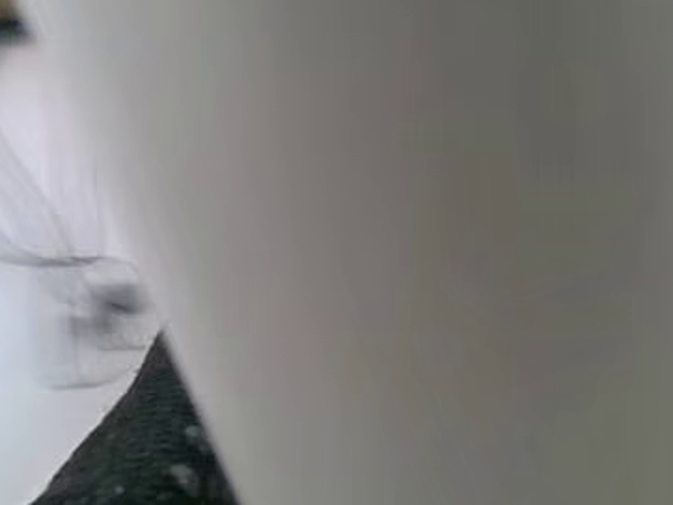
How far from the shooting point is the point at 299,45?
0.050 meters

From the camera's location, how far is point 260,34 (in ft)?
0.166

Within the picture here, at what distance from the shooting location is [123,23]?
54 mm

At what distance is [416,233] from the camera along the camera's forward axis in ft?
0.179

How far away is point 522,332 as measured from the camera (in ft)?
0.189

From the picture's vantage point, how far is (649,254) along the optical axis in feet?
0.180

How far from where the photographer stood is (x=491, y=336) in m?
0.058

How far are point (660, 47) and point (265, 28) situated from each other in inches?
1.05

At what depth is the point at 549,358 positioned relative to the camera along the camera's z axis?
0.059 m

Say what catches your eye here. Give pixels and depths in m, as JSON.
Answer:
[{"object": "white table leg", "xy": [491, 224], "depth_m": 0.054}]

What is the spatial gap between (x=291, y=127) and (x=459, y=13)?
0.046 ft

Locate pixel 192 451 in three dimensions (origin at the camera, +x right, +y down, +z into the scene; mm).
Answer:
(-13, 18, 69)

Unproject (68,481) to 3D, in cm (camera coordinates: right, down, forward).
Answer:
(-2.4, 2.0, 7.0)
